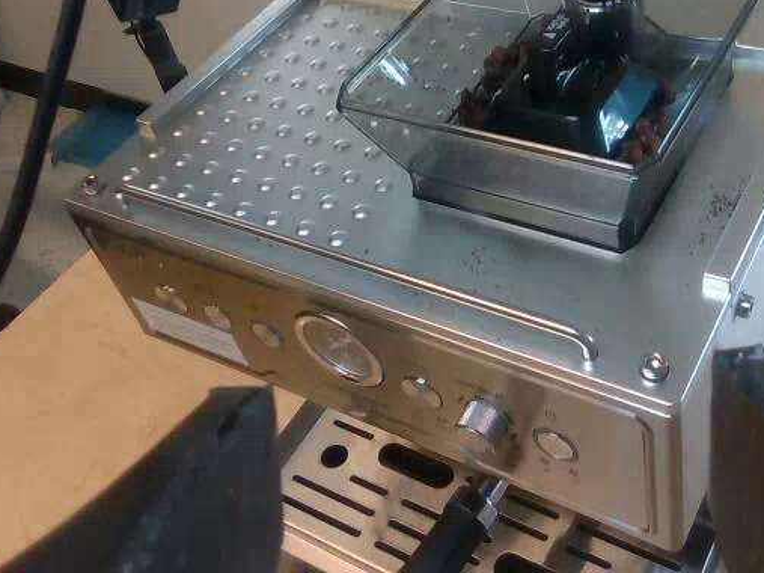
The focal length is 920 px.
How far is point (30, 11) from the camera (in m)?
2.323
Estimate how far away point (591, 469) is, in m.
0.359
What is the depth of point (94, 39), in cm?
227.9
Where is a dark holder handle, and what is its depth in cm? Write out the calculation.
Pixel: (448, 543)
Endpoints: (438, 517), (479, 545)
Apparent size = √((479 − 438)² + (545 − 517)²) = 50 px
Actual size ≈ 2.5 cm
Depth = focal length × actual size ÷ apparent size = 920 × 2.5 ÷ 50 = 46.0 cm
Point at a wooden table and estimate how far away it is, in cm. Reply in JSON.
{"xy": [53, 362], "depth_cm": 81.9}
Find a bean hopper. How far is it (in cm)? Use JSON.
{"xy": [580, 76], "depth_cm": 38.3}
